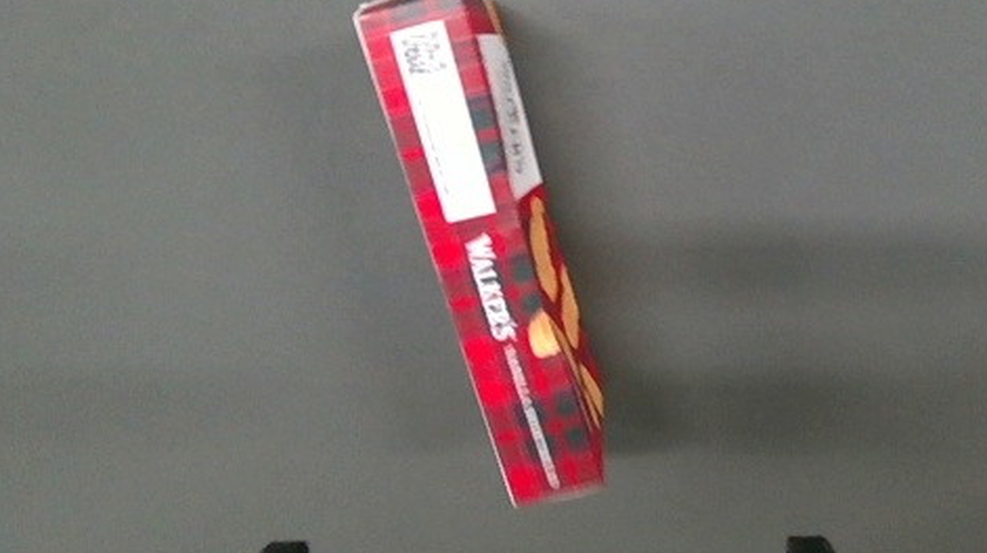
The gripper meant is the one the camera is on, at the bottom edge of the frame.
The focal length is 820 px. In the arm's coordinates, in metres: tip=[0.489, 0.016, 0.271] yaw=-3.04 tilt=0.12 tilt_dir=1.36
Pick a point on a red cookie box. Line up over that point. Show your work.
Red cookie box: at (487, 244)
Where the gripper would land: (594, 241)
Gap right in the image ≈ -0.037 m
Gap up in the image ≈ 0.023 m
Image right, in the arm's axes = (cos(yaw), sin(yaw)) = (cos(-3.04), sin(-3.04)) = (-0.995, -0.101)
Image up, in the arm's axes = (-sin(yaw), cos(yaw)) = (0.101, -0.995)
Move = gap right × image right + gap up × image up = -0.037 × (-0.995, -0.101) + 0.023 × (0.101, -0.995) = (0.039, -0.019) m
Target = tip + move = (0.489, 0.016) + (0.039, -0.019) = (0.528, -0.003) m
Distance to move = √(0.039² + (-0.019)²) = 0.043 m
Lined up before the move (within 0.02 m)? 0.043 ≥ 0.02, so no
